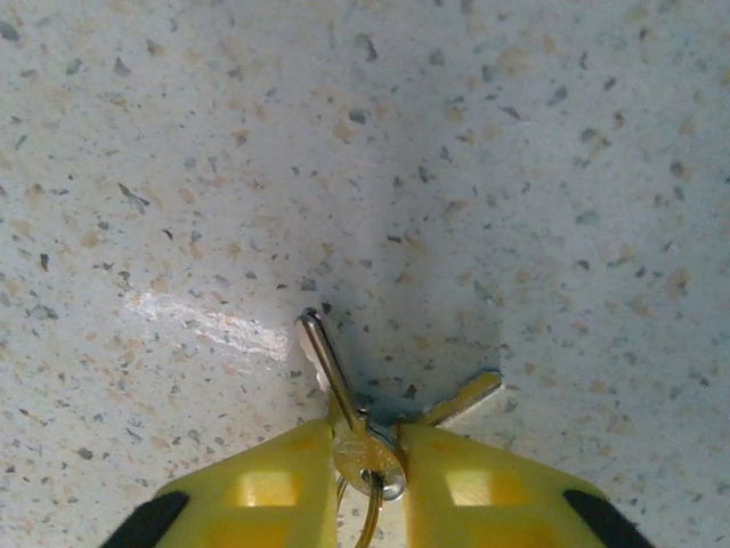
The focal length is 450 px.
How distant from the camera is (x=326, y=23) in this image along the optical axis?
71mm

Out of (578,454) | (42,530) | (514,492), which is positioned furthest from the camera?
(42,530)

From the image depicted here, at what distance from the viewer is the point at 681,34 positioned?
0.066 metres

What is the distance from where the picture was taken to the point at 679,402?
8.3cm

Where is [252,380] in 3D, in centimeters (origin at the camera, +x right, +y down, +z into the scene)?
(-2.4, 2.1, 9.4)

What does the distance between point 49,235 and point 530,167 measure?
93mm

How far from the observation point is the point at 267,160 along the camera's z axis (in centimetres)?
7.9

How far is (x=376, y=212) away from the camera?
8.0cm

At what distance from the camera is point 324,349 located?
0.087 meters

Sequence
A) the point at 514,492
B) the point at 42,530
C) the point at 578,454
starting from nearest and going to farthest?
the point at 514,492
the point at 578,454
the point at 42,530

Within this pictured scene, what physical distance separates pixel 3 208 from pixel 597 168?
0.112 metres

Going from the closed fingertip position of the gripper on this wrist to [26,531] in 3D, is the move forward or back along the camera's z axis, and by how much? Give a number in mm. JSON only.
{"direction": "forward", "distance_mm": 25}

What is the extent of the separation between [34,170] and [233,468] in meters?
0.068

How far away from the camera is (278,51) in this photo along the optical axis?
7.3 centimetres

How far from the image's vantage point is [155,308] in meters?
0.091

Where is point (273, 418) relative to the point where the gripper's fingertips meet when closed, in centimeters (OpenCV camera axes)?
(-2.2, -0.4, 0.3)

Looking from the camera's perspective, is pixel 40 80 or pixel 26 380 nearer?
pixel 40 80

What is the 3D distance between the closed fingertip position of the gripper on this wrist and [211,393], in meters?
0.036

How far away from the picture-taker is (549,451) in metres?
0.090

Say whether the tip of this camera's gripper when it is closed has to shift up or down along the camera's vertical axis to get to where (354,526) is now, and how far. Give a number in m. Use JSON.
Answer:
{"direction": "down", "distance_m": 0.023}

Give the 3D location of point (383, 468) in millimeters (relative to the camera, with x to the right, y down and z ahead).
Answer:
(3, 38, 89)

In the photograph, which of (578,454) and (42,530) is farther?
(42,530)

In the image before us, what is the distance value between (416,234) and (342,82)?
2.8 cm

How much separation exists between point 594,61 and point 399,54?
30 mm

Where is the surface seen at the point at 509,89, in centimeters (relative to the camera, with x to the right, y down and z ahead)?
(2.3, -3.0, 7.1)

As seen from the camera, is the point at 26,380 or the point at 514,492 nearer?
the point at 514,492
